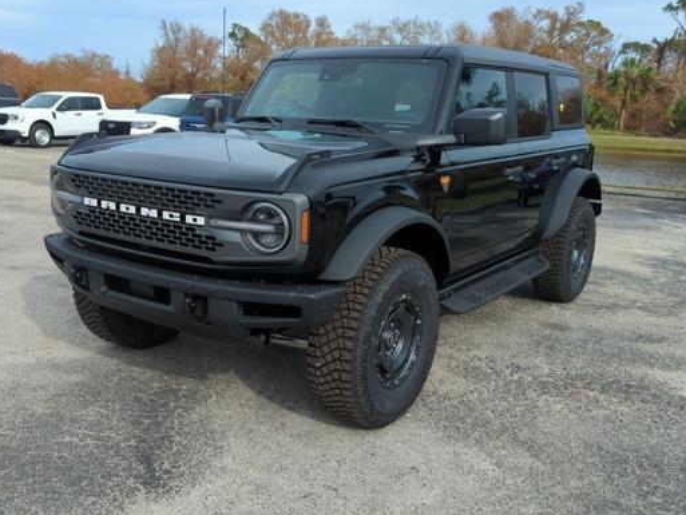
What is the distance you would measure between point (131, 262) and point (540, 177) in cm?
315

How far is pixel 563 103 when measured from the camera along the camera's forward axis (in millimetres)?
5847

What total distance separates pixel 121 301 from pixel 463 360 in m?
2.22

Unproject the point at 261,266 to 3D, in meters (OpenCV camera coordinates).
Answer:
(-0.35, 0.04, 2.98)

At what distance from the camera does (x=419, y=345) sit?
364 centimetres

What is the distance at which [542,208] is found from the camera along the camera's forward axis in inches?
209

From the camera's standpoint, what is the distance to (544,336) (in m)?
5.09

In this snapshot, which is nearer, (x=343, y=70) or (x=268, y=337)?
(x=268, y=337)

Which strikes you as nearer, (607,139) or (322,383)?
(322,383)

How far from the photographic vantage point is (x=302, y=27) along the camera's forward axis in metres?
63.9

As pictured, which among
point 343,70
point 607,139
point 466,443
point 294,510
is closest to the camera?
point 294,510

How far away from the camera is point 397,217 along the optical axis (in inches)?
131

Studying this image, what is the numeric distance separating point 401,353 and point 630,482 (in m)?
1.18

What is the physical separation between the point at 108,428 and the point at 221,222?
1248 mm

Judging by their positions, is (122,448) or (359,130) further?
(359,130)

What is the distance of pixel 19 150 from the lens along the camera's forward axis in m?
18.3

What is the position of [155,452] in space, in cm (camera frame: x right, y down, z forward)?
(-86, 90, 319)

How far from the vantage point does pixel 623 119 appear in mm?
64945

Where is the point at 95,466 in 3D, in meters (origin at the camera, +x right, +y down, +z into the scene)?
(-1.09, 0.92, 3.04)

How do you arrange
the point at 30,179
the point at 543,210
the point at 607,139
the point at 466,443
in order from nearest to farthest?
the point at 466,443 → the point at 543,210 → the point at 30,179 → the point at 607,139

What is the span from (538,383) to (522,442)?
31.5 inches

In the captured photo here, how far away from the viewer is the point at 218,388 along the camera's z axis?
3.91 metres

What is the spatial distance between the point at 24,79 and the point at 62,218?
144ft
